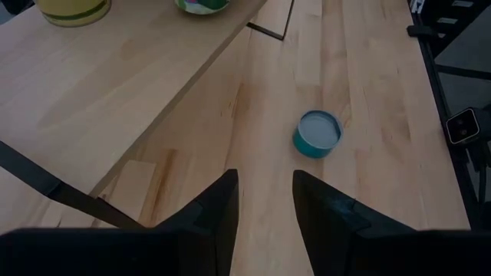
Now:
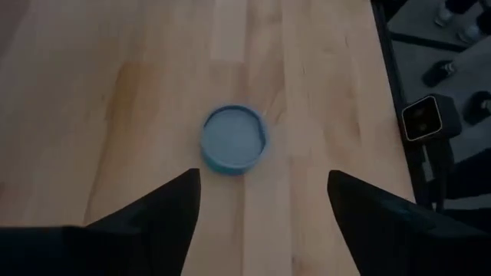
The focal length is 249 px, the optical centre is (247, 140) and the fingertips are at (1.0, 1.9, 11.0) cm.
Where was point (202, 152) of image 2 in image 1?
[296, 140]
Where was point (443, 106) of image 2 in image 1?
[480, 116]
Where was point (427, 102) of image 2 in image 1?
[466, 113]
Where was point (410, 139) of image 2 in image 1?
[453, 142]
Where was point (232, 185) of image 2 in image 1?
[314, 165]
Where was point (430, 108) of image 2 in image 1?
[469, 117]
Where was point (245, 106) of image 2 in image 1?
[326, 112]
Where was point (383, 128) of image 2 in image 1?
[431, 137]
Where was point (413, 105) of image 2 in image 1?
[455, 117]
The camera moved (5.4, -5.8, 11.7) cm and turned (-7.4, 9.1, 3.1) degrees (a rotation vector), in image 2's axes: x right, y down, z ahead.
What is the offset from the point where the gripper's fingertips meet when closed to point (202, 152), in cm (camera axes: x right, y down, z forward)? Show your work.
In image 1: (296, 140)
Lens distortion: small
Corrected for the turn = (296, 140) rotated by (7.4, -9.1, -3.1) degrees = (255, 106)
Parallax in x = 255 − 202 = 53 px
Pixels from centre = 255 − 247 = 8 px
Depth = (focal length × move right − pixels from centre × move ahead) / parallax = (249 × 5.4 − 8 × 11.7) / 53 = (1344.6 − 93.6) / 53 = 1251 / 53 = 23.6 cm
Right of the camera = (x − centre x) × depth / focal length = (202 − 247) × 23.6 / 249 = -4.3 cm
Down from the camera = (y − centre y) × depth / focal length = (152 − 140) × 23.6 / 249 = 1.1 cm
Offset = (right, down, depth) − fingertips = (-4.3, 1.1, 23.6) − (1.0, 1.9, 11.0) = (-5.3, -0.8, 12.6) cm
If I closed now, would that point be between the fingertips? no
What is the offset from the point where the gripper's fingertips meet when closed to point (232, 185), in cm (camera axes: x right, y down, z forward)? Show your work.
In image 1: (314, 165)
Lens distortion: small
Corrected for the turn = (314, 165) rotated by (7.4, -9.1, -3.1) degrees = (273, 130)
Parallax in y = 130 − 185 = -55 px
Pixels from centre = 130 − 140 = -10 px
Depth = (focal length × move down − pixels from centre × move ahead) / parallax = (249 × (-5.8) − (-10) × 11.7) / (-55) = (-1444.2 − (-117)) / (-55) = -1327.2 / (-55) = 24.1 cm
Right of the camera = (x − centre x) × depth / focal length = (232 − 247) × 24.1 / 249 = -1.5 cm
Down from the camera = (y − centre y) × depth / focal length = (185 − 140) × 24.1 / 249 = 4.4 cm
Offset = (right, down, depth) − fingertips = (-1.5, 4.4, 24.1) − (1.0, 1.9, 11.0) = (-2.5, 2.5, 13.1) cm
If I closed now, would that point be between the fingertips? no
